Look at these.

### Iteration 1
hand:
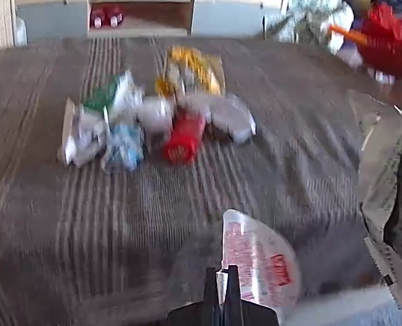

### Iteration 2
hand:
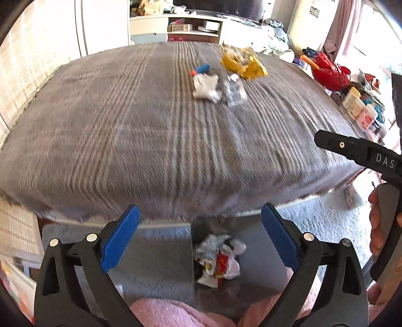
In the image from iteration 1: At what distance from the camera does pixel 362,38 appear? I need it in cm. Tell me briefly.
Pixel 362,38 appears at a camera distance of 69 cm.
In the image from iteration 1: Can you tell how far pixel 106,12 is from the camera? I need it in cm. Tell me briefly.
The range from the camera to pixel 106,12 is 167 cm.
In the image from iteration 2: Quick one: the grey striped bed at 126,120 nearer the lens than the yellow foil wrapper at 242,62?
Yes
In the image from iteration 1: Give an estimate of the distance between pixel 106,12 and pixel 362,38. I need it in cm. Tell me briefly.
Pixel 106,12 and pixel 362,38 sit about 138 cm from each other.
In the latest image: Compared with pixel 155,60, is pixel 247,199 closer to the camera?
Yes
